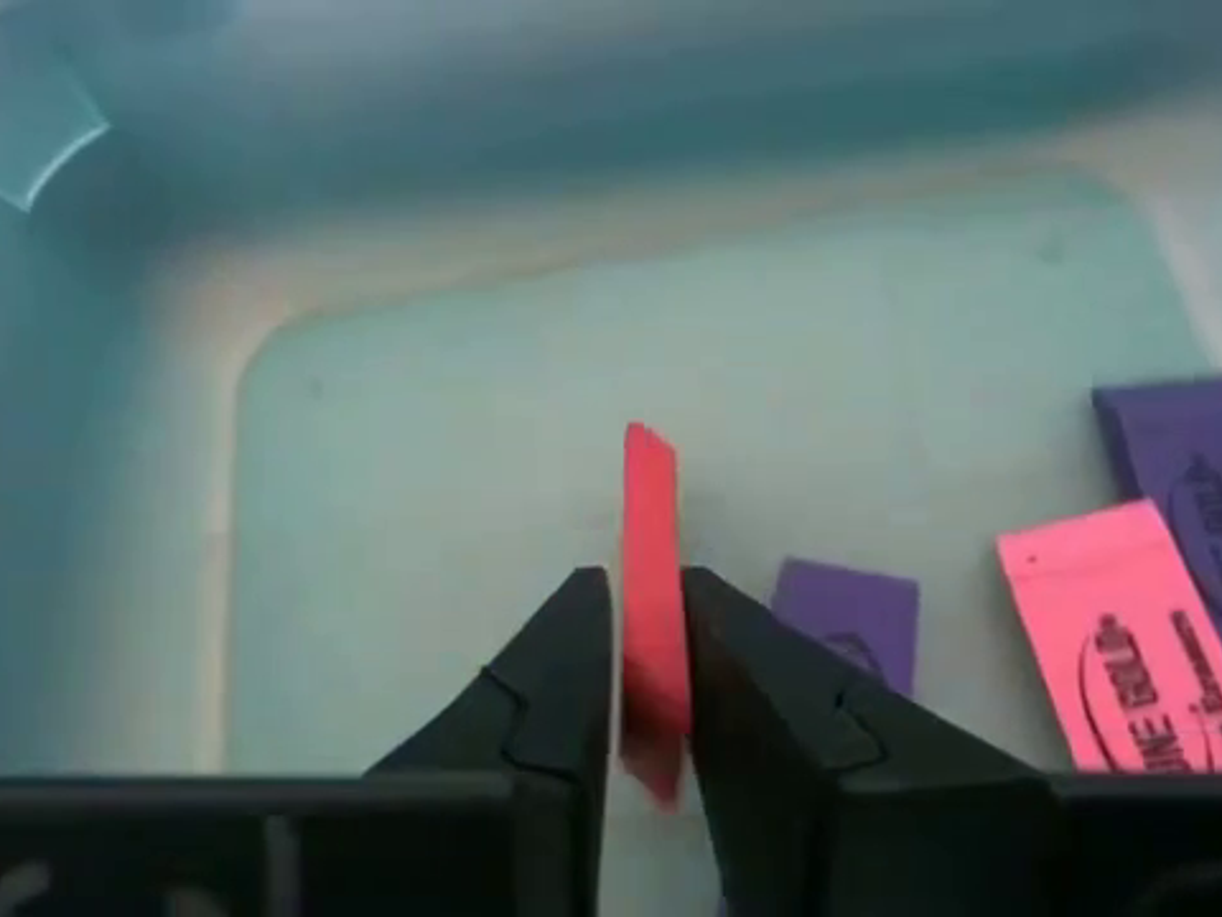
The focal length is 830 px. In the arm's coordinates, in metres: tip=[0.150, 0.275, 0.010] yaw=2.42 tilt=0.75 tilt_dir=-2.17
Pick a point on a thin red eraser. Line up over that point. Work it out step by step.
Thin red eraser: pixel (653, 587)
Spot straight below the gripper: (644, 609)
Error right in the image ≈ 0.002 m
Error up in the image ≈ 0.001 m
Image right, in the arm's axes = (cos(yaw), sin(yaw)) = (cos(2.42), sin(2.42)) = (-0.751, 0.661)
Image up, in the arm's axes = (-sin(yaw), cos(yaw)) = (-0.661, -0.751)
Move = error right × image right + error up × image up = 0.002 × (-0.751, 0.661) + 0.001 × (-0.661, -0.751) = (-0.002, 0.001) m
Goal = tip + move = (0.150, 0.275) + (-0.002, 0.001) = (0.148, 0.276) m
Distance to move = √((-0.002)² + 0.001²) = 0.002 m
Lined up to begin with (within 0.02 m)? 0.002 < 0.02, so yes
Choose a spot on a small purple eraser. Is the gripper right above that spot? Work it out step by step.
Small purple eraser: pixel (849, 625)
Spot straight below the gripper: (644, 609)
Error right in the image ≈ 0.028 m
Error up in the image ≈ 0.000 m
Image right, in the arm's axes = (cos(yaw), sin(yaw)) = (cos(2.42), sin(2.42)) = (-0.751, 0.661)
Image up, in the arm's axes = (-sin(yaw), cos(yaw)) = (-0.661, -0.751)
Move = error right × image right + error up × image up = 0.028 × (-0.751, 0.661) + 0.000 × (-0.661, -0.751) = (-0.021, 0.019) m
Goal = tip + move = (0.150, 0.275) + (-0.021, 0.019) = (0.129, 0.294) m
Distance to move = √((-0.021)² + 0.019²) = 0.028 m
Lined up (within 0.02 m)? 0.028 ≥ 0.02, so no
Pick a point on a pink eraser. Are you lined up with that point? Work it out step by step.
Pink eraser: pixel (1121, 668)
Spot straight below the gripper: (644, 609)
Error right in the image ≈ 0.062 m
Error up in the image ≈ -0.008 m
Image right, in the arm's axes = (cos(yaw), sin(yaw)) = (cos(2.42), sin(2.42)) = (-0.751, 0.661)
Image up, in the arm's axes = (-sin(yaw), cos(yaw)) = (-0.661, -0.751)
Move = error right × image right + error up × image up = 0.062 × (-0.751, 0.661) + (-0.008) × (-0.661, -0.751) = (-0.041, 0.047) m
Goal = tip + move = (0.150, 0.275) + (-0.041, 0.047) = (0.109, 0.322) m
Distance to move = √((-0.041)² + 0.047²) = 0.062 m
Lined up (within 0.02 m)? 0.062 ≥ 0.02, so no
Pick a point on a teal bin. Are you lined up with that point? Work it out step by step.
Teal bin: pixel (82, 306)
Spot straight below the gripper: (644, 609)
Error right in the image ≈ -0.087 m
Error up in the image ≈ 0.051 m
Image right, in the arm's axes = (cos(yaw), sin(yaw)) = (cos(2.42), sin(2.42)) = (-0.751, 0.661)
Image up, in the arm's axes = (-sin(yaw), cos(yaw)) = (-0.661, -0.751)
Move = error right × image right + error up × image up = -0.087 × (-0.751, 0.661) + 0.051 × (-0.661, -0.751) = (0.032, -0.096) m
Goal = tip + move = (0.150, 0.275) + (0.032, -0.096) = (0.182, 0.179) m
Distance to move = √(0.032² + (-0.096)²) = 0.101 m
Lined up (within 0.02 m)? 0.101 ≥ 0.02, so no
